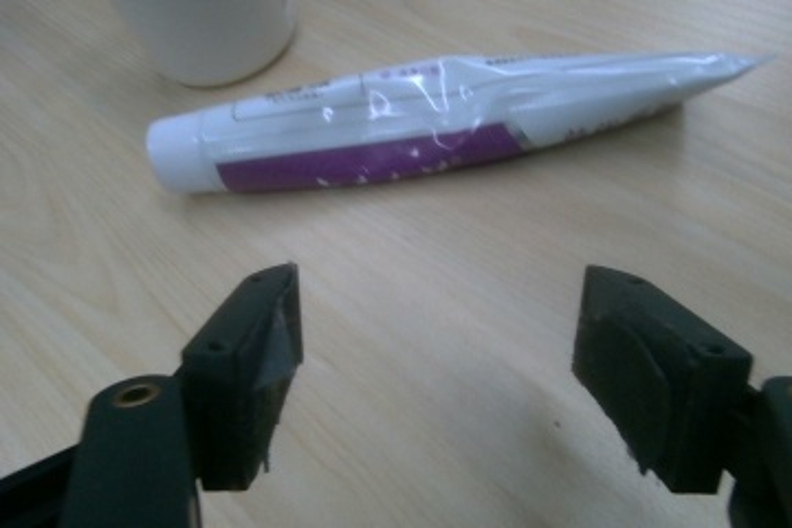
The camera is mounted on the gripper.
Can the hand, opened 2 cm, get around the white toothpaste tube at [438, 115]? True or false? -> false
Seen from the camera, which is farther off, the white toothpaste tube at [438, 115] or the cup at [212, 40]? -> cup
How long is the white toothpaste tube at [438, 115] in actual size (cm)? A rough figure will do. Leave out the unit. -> 19
